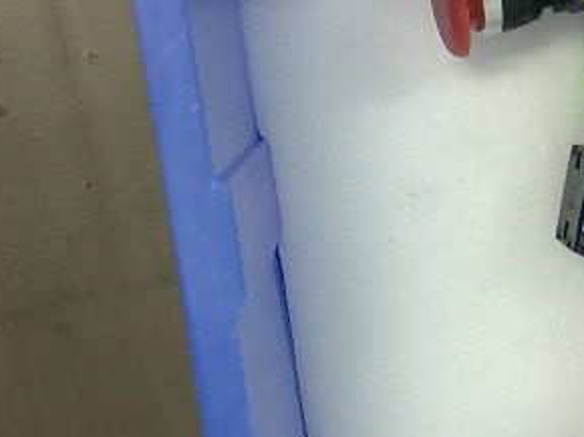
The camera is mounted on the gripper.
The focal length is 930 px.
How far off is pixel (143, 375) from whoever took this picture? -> Estimated at 35.5 cm.
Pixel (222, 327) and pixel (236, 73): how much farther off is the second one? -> Looks like 6.4 cm.
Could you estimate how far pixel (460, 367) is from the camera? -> I'd estimate 32.5 cm.
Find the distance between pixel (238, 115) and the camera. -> Estimated at 26.5 cm.
